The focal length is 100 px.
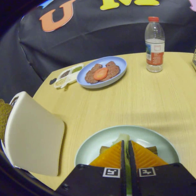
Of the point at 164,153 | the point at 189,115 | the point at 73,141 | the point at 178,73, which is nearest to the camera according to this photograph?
the point at 164,153

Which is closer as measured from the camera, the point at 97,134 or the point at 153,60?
the point at 97,134

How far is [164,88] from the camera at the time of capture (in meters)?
0.245

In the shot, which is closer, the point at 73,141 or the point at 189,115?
the point at 189,115

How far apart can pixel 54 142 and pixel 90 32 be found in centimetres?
66.4

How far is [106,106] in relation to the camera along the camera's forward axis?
27.6 cm

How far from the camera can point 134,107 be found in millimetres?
238

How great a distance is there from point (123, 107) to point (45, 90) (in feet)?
1.523

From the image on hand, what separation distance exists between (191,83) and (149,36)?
224 millimetres

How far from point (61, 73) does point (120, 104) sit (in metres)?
0.437

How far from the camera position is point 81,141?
221 millimetres

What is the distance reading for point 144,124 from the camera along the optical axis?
19.4 cm

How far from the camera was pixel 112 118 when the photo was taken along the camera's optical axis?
240mm

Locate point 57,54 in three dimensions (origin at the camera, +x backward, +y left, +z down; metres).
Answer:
(-0.640, 0.340, -0.371)

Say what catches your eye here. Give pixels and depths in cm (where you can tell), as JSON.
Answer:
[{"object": "blue plate", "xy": [118, 63], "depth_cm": 39.5}, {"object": "small condiment tray", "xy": [67, 76], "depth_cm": 46.5}, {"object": "pale green plate", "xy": [99, 140], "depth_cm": 18.8}, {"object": "tomato slice", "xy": [100, 73], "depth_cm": 36.2}, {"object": "water bottle", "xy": [155, 48]}, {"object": "leafy greens", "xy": [128, 171]}]

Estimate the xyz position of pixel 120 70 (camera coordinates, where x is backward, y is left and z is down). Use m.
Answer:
(-0.359, -0.082, -0.121)

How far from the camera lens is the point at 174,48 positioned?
418 millimetres

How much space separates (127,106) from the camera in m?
0.250
